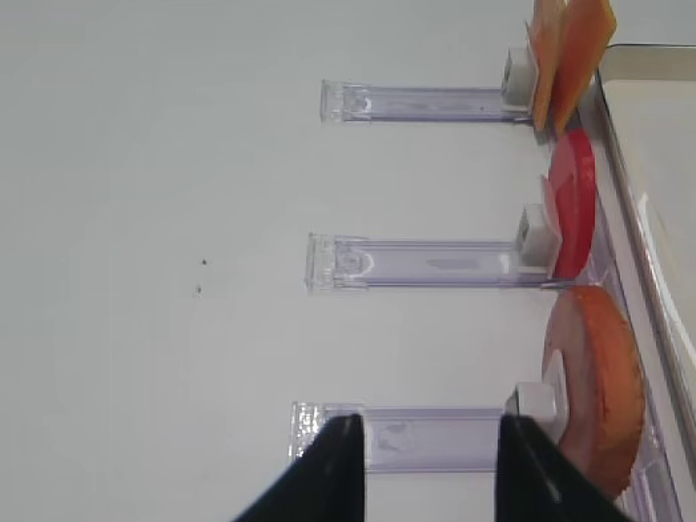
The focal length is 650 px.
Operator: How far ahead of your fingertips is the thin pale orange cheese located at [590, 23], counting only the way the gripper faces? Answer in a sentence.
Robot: The fingertips would draw level with the thin pale orange cheese located at [590, 23] after a forward move of 343 mm.
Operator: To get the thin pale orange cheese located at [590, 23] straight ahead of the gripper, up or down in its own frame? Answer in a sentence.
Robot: In gripper coordinates, pointing straight at the thin pale orange cheese located at [590, 23] requires the gripper to move up.
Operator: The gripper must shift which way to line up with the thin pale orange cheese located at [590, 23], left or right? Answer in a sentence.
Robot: The side of the gripper that the thin pale orange cheese located at [590, 23] is on is the right.
